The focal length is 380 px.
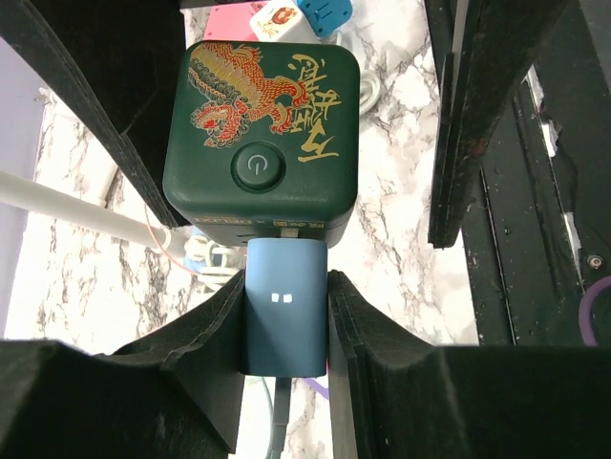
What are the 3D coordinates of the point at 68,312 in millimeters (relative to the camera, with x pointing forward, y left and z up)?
(569, 369, -120)

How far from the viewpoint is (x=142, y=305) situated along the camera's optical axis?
1.694ft

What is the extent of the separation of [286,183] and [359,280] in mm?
320

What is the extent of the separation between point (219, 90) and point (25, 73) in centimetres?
82.9

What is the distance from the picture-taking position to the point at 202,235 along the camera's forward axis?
1.517 ft

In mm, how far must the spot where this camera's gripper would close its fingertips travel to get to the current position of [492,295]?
285

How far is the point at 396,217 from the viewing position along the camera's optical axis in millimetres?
412

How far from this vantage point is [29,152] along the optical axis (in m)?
0.691

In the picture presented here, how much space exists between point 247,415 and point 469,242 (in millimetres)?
308

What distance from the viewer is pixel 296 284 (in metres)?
0.114

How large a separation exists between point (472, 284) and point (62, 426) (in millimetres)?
384

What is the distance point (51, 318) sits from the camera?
1.897 feet

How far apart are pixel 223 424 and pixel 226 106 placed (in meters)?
0.087

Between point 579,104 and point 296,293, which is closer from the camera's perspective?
point 296,293

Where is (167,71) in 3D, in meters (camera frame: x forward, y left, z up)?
(0.124, 0.047, 0.054)

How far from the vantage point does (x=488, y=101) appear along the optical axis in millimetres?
77

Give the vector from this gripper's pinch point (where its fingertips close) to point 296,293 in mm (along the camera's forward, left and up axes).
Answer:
(-36, -3, 1)

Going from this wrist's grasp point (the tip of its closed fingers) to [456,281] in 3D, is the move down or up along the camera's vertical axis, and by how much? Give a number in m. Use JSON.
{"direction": "down", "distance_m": 0.029}

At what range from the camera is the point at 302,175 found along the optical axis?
10.4cm

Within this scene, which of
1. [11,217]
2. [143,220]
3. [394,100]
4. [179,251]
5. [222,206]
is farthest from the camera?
[11,217]

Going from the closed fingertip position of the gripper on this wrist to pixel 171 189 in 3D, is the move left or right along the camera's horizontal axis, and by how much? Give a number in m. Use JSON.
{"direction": "left", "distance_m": 0.032}

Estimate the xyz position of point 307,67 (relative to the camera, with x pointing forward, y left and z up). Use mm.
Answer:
(112, 0, 50)

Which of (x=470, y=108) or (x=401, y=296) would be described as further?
(x=401, y=296)

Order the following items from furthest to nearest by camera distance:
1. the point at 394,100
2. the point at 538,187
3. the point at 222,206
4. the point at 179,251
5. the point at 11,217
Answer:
the point at 11,217 > the point at 179,251 > the point at 394,100 > the point at 538,187 > the point at 222,206

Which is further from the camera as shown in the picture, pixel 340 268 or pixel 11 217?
pixel 11 217

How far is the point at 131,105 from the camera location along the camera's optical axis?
4.26 inches

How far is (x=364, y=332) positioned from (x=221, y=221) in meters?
0.053
